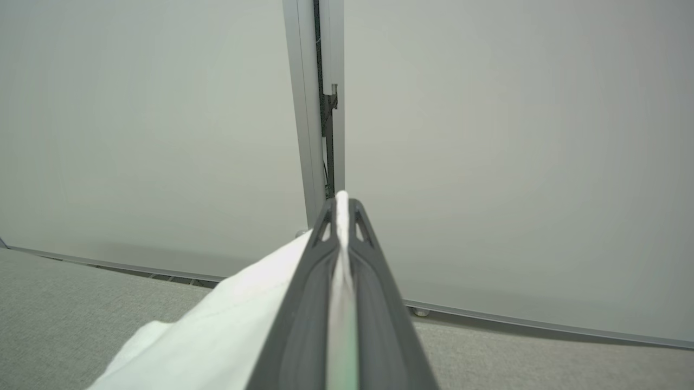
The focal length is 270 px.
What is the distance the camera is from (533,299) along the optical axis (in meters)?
0.47

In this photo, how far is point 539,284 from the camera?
0.46m

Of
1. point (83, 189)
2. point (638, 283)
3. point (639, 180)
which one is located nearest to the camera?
point (639, 180)

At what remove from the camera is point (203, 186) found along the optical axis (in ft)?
1.58

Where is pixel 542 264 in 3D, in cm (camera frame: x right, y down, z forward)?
(33.5, 12.3, 44.0)

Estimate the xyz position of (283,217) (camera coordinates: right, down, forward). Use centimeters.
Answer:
(-11.5, 4.8, 49.7)

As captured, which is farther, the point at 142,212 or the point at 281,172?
the point at 142,212

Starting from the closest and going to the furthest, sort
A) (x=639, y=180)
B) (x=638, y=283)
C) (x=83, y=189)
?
1. (x=639, y=180)
2. (x=638, y=283)
3. (x=83, y=189)

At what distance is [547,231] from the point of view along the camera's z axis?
413mm

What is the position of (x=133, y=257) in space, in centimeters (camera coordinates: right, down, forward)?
(-48.4, 15.1, 59.4)

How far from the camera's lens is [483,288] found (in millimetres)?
490

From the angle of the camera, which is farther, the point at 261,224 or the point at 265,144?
the point at 261,224

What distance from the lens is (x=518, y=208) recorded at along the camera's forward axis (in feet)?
1.33

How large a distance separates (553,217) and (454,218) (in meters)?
0.14

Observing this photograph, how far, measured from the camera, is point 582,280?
0.44m

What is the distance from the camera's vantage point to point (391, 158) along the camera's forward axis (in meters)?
0.41

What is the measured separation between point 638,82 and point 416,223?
338mm

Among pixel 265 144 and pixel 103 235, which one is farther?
pixel 103 235

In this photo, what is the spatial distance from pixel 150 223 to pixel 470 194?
0.61 meters

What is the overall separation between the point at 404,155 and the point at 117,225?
609 millimetres

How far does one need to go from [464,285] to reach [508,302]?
90mm

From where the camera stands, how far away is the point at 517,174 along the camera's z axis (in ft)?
1.26

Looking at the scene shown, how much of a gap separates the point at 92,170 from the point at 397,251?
1.984ft
